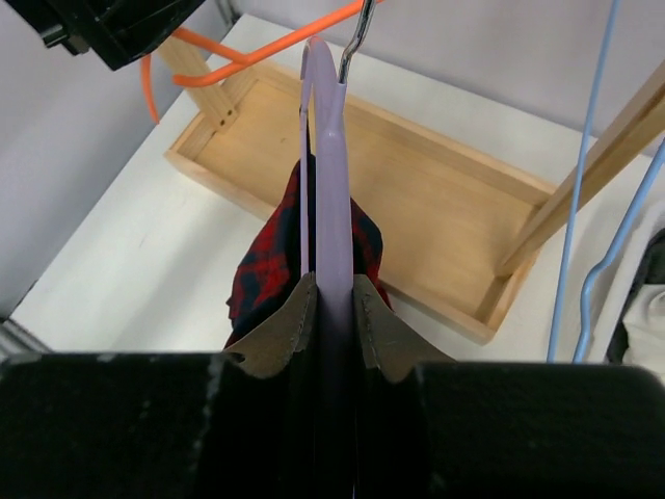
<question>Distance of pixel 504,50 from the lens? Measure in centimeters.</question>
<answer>56.9</answer>
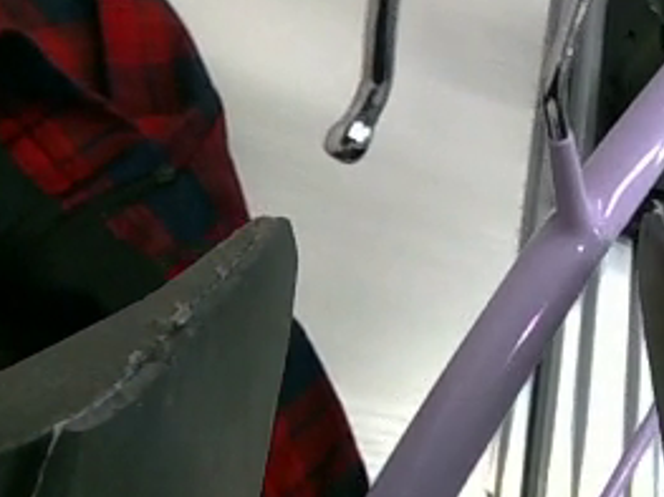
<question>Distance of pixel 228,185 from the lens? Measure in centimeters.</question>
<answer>49.0</answer>
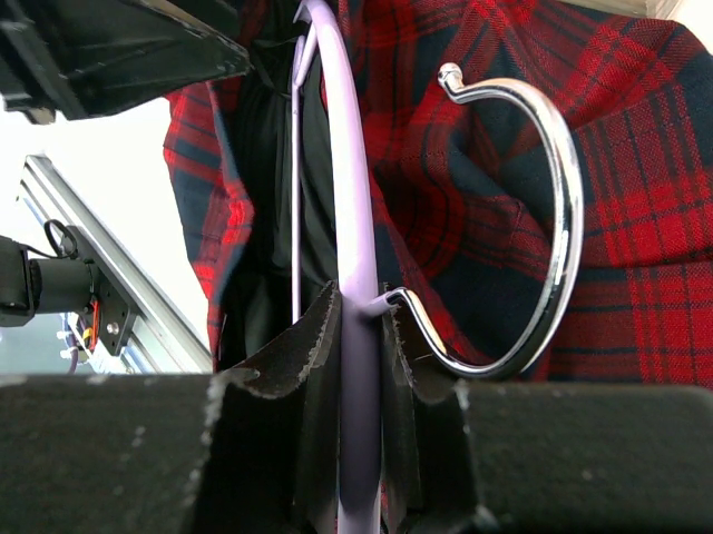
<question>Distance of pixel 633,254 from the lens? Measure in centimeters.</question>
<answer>17.1</answer>
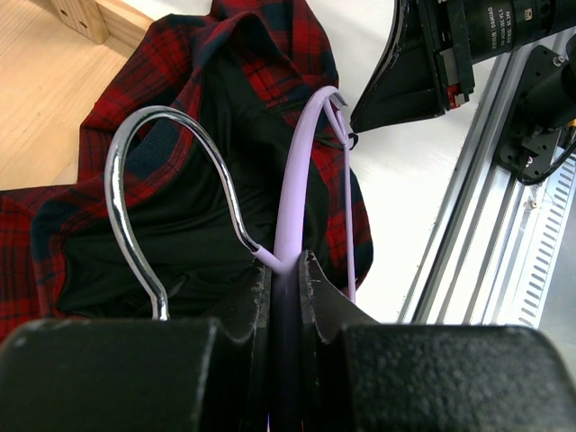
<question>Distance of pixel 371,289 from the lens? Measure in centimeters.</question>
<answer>38.0</answer>
